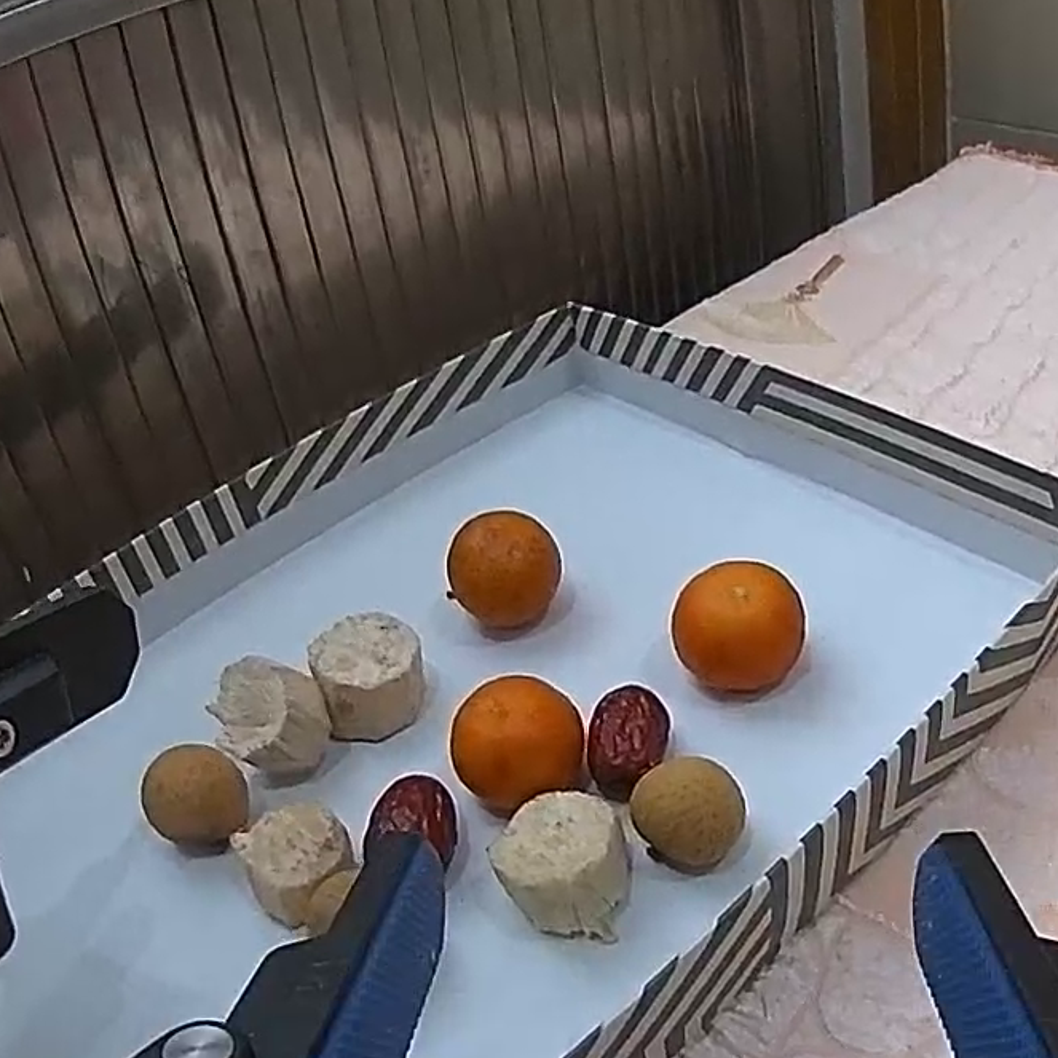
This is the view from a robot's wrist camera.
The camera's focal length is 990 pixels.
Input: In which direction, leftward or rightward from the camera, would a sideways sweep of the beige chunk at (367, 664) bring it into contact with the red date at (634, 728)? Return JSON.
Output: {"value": "rightward"}
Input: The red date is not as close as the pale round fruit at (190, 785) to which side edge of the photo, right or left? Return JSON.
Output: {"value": "left"}
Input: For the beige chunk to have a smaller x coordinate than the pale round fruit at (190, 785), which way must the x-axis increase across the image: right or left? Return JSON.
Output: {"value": "left"}
